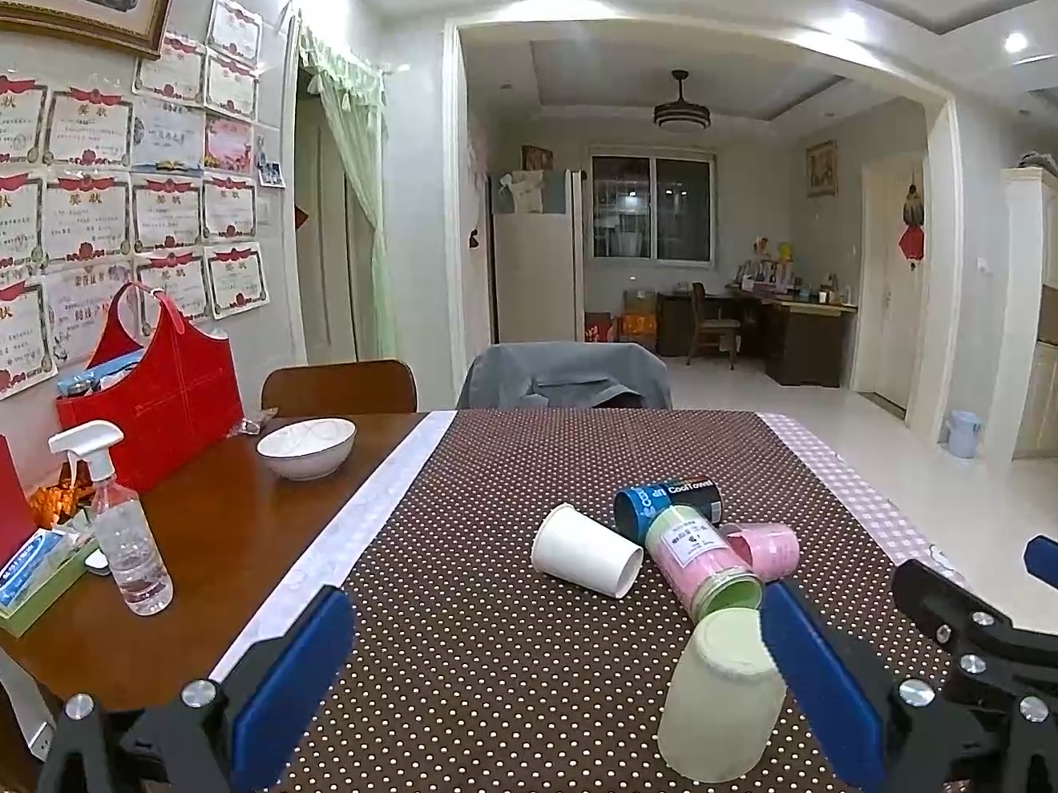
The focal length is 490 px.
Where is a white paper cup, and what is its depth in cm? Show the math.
Pixel: (575, 549)
Edge pixels: (573, 582), (601, 525)
Size in pixels = √((601 − 573)² + (582 − 525)²) = 64 px
Physical size ≈ 6.0 cm
Distance = focal length × physical size / size in pixels = 490 × 6.0 / 64 = 45.9 cm
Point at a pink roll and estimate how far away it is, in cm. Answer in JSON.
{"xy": [766, 546], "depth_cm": 42.5}
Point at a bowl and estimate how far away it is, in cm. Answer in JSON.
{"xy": [321, 452], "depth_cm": 67.6}
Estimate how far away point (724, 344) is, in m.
4.64
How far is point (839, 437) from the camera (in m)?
2.74
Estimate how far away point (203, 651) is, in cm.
34.7
